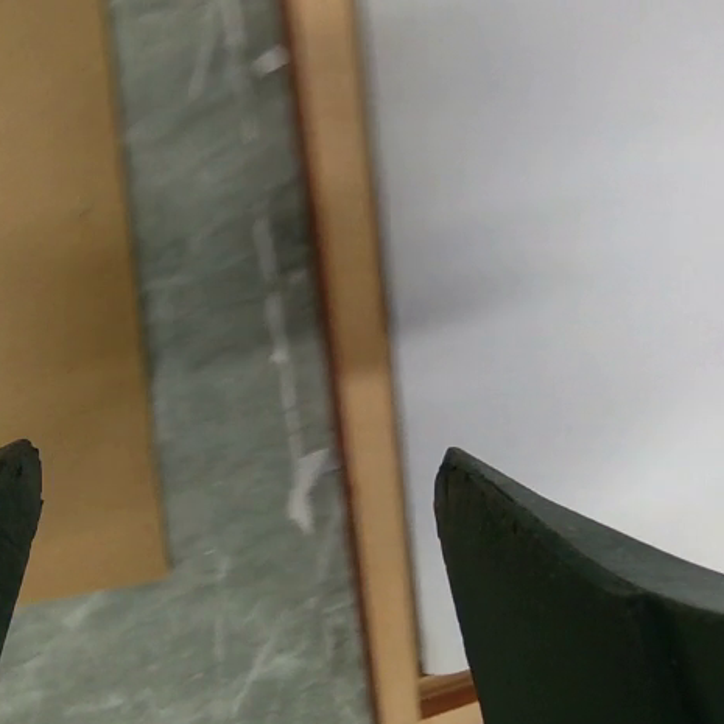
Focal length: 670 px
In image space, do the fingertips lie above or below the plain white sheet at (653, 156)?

In the picture, the fingertips are below the plain white sheet at (653, 156).

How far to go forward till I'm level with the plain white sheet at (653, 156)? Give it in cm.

11.5cm ahead.

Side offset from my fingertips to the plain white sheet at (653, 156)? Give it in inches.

Should be 5.2in to the right.

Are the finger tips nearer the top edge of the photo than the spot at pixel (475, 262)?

No.

